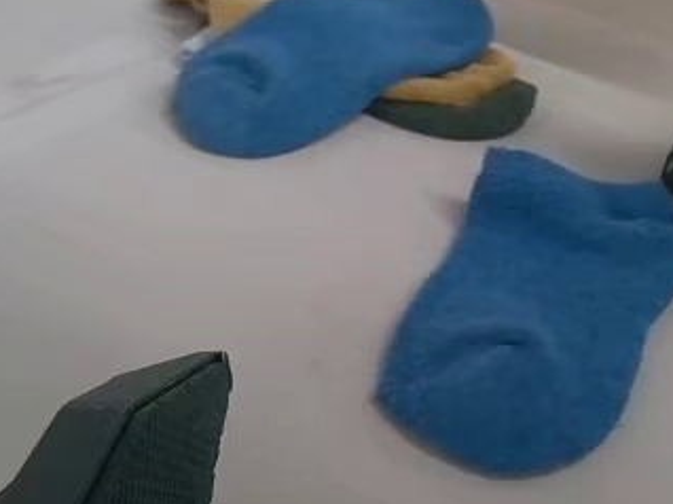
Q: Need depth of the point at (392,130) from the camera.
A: 0.364 m
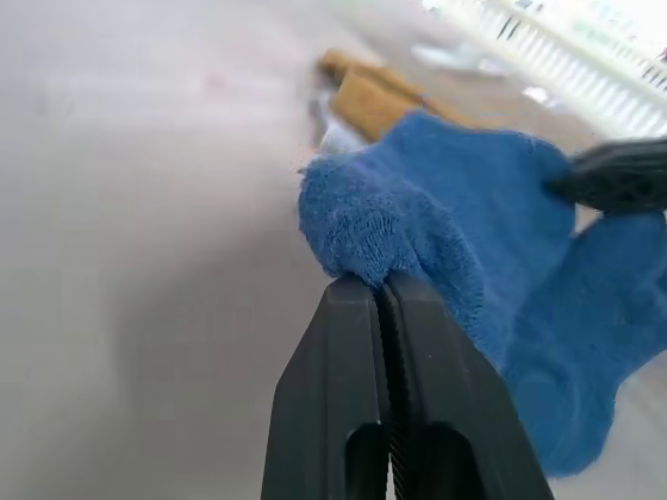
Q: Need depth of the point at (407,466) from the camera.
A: 0.063 m
